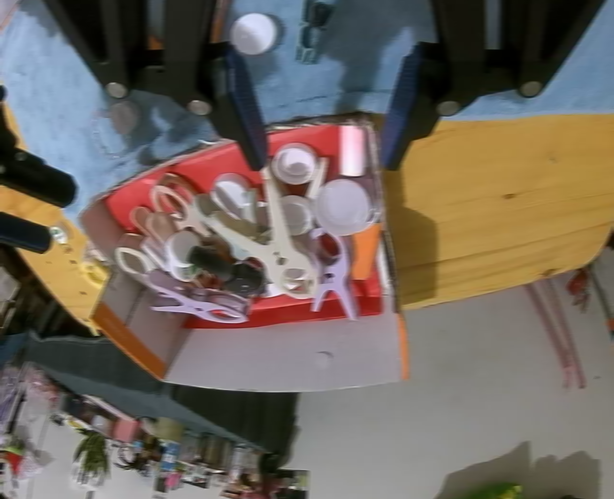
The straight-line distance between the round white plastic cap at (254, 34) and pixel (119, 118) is 136 mm.
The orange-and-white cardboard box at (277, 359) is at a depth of 294 mm.
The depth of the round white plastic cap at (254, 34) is 154 mm.
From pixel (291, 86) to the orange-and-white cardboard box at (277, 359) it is 256 mm.
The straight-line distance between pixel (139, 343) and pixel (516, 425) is 1165 mm.
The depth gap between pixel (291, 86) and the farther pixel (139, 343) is 95 mm.
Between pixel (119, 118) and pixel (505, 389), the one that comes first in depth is pixel (119, 118).
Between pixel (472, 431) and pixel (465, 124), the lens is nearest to pixel (465, 124).
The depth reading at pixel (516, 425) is 718 mm.
